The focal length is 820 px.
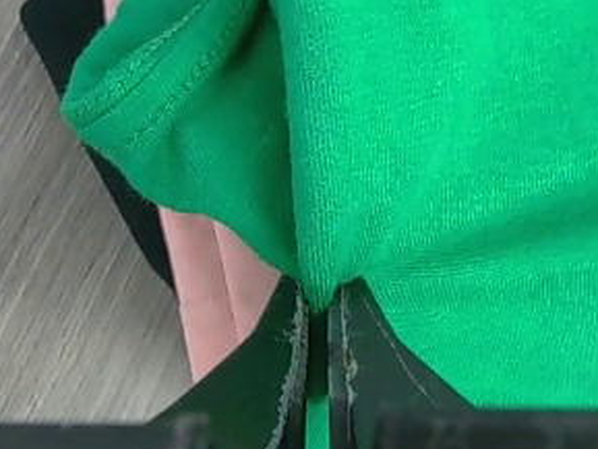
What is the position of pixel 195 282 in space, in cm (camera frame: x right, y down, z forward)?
(-3.0, 1.7, 24.4)

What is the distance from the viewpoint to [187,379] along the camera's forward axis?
295 millimetres

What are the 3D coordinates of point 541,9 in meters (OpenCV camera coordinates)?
(0.043, -0.038, 0.140)

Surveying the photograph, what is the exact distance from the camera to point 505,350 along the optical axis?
16.1 centimetres

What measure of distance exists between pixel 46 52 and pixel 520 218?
0.176 meters

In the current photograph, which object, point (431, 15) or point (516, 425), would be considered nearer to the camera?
point (516, 425)

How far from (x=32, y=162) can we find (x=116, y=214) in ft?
0.109

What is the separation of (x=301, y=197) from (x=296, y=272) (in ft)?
0.060

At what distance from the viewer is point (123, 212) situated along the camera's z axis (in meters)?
0.261

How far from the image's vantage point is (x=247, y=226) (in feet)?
0.454

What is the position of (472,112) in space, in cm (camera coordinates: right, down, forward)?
(2.9, -1.9, 13.5)

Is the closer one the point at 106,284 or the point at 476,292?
the point at 476,292

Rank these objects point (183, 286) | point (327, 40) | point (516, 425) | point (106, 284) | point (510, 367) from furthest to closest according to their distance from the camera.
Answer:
point (106, 284) > point (183, 286) > point (510, 367) > point (327, 40) > point (516, 425)

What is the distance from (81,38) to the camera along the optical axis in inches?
10.09

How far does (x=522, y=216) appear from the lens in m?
0.147

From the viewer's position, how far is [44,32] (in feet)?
0.855

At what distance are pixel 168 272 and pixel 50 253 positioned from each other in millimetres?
53

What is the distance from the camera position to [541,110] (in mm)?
142

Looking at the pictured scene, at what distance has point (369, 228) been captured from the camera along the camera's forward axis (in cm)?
12.7

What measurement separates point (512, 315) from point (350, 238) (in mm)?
49

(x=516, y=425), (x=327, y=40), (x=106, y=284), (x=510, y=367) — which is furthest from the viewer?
(x=106, y=284)

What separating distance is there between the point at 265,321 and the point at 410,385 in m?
0.030

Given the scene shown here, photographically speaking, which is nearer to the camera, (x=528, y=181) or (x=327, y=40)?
(x=327, y=40)
